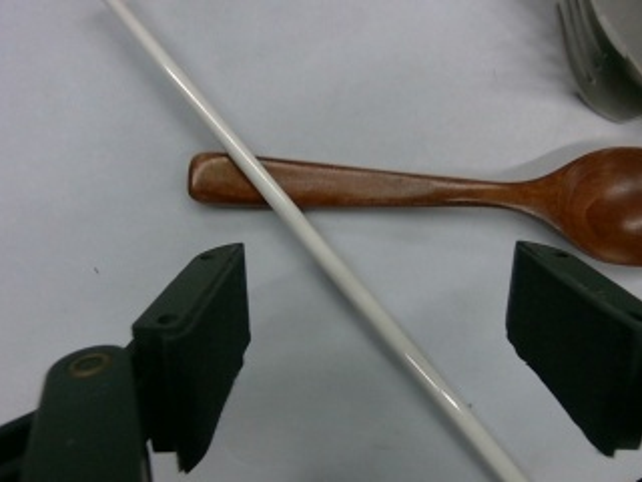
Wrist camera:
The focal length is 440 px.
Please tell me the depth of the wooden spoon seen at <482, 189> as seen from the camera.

5.5 inches from the camera.

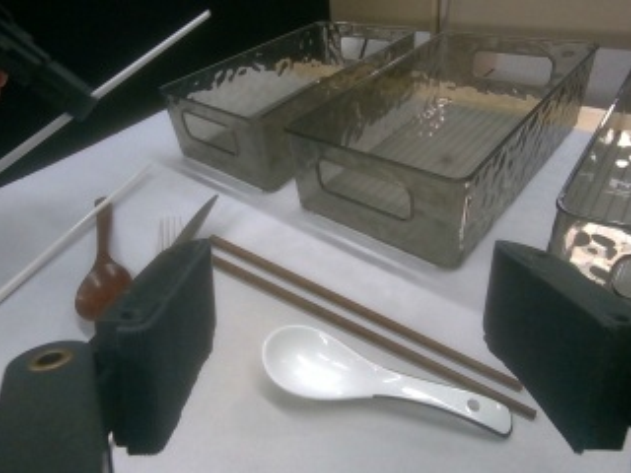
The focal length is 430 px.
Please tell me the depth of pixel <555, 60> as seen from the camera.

16.2 inches from the camera.

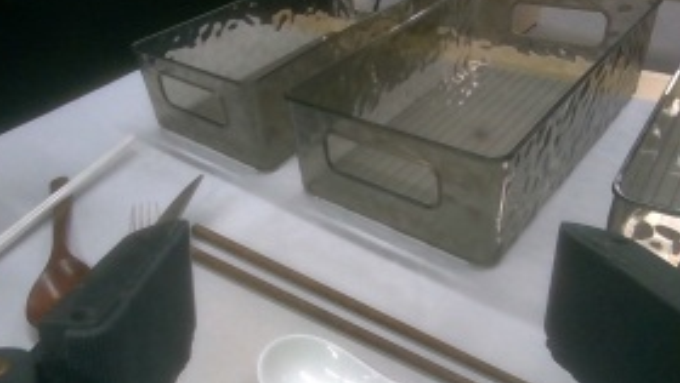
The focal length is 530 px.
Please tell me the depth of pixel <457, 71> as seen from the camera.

19.7 inches from the camera.

